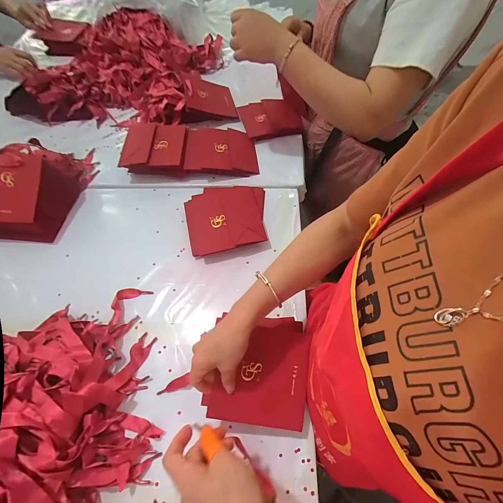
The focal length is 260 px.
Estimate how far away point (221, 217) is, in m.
0.54
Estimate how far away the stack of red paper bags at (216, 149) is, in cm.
63.0
